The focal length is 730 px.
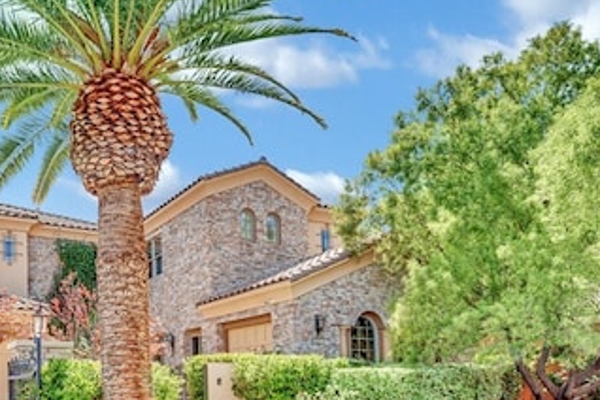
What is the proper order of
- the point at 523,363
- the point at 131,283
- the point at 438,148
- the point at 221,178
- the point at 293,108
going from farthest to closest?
the point at 221,178 > the point at 438,148 > the point at 523,363 > the point at 293,108 > the point at 131,283

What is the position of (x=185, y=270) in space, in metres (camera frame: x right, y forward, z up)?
(-3.86, 24.45, -2.39)

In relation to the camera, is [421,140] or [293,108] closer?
[293,108]

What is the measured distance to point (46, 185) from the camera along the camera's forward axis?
595 inches

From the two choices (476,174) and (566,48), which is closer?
(476,174)

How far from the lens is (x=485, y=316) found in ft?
50.5

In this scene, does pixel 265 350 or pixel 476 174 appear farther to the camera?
pixel 265 350

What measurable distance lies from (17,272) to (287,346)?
458 inches

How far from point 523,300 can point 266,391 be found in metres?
5.24

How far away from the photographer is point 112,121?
35.1 ft

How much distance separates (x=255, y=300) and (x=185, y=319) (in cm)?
439

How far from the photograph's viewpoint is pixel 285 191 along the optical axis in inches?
974

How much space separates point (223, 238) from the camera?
23039 mm

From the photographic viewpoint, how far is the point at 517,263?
595 inches

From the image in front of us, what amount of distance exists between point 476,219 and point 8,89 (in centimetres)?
980

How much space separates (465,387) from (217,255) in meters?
10.2

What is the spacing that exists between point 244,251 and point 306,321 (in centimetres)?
418

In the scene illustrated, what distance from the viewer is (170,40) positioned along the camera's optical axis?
11.3 metres

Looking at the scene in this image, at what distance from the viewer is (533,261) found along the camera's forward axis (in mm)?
15027

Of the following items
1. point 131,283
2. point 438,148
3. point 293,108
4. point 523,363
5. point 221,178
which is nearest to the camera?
point 131,283

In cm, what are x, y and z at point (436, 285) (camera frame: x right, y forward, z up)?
(279, 1568, -179)

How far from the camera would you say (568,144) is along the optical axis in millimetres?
15168

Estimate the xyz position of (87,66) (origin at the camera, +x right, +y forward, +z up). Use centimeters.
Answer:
(-346, 1174, 217)
